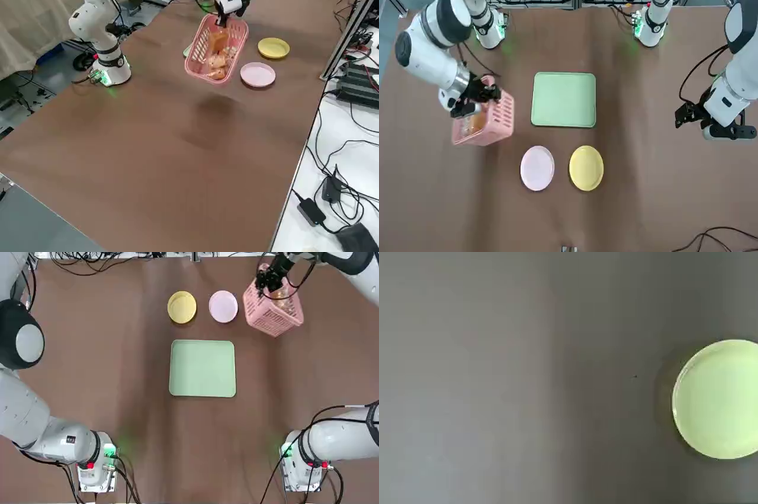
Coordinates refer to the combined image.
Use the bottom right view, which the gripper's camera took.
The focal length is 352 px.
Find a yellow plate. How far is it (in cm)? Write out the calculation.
Location: (731, 399)
Edge pixels: (730, 340), (730, 459)
Span in pixels = 459 - 340 = 119 px
Real span: about 18.7 cm
Distance = focal length * real span / span in pixels = 352 * 18.7 / 119 = 55.3 cm
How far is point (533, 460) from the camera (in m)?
0.561
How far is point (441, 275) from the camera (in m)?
0.528
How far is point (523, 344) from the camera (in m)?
0.542
